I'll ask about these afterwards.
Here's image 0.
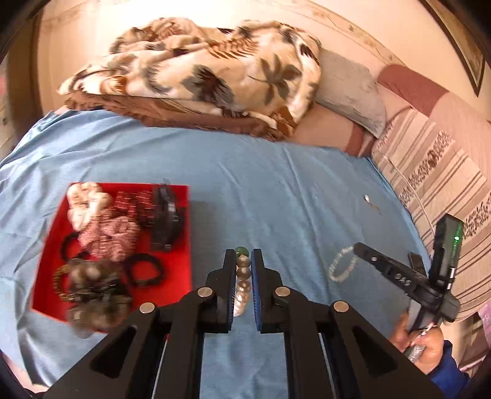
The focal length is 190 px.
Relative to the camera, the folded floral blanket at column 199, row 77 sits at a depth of 0.391 m.
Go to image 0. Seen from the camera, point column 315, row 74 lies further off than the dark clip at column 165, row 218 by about 0.162 m.
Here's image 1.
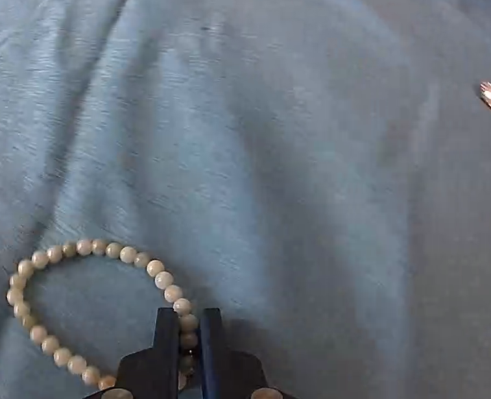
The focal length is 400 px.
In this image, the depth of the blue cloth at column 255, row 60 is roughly 0.202 m.
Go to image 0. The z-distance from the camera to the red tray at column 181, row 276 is 0.232 m.
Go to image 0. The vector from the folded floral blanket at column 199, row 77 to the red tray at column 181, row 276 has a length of 0.455 m.
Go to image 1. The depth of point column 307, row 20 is 0.234 m.
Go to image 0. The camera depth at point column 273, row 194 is 0.396 m.
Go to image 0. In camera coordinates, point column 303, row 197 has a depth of 0.413 m.
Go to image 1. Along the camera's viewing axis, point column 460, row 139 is 0.195 m out.
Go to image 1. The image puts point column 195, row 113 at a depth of 0.175 m.
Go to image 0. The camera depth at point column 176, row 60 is 0.391 m.
